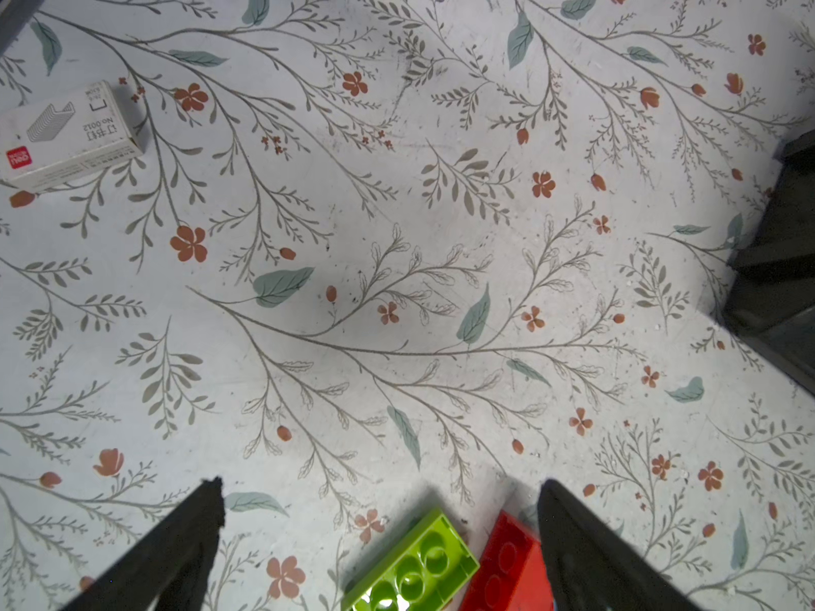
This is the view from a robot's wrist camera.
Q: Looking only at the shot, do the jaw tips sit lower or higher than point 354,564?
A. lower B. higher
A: B
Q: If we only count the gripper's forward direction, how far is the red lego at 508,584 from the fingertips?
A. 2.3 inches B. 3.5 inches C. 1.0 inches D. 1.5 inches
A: C
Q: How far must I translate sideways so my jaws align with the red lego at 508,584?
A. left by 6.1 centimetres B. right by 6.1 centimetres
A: B
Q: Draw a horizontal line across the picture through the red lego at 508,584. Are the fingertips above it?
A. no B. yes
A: B
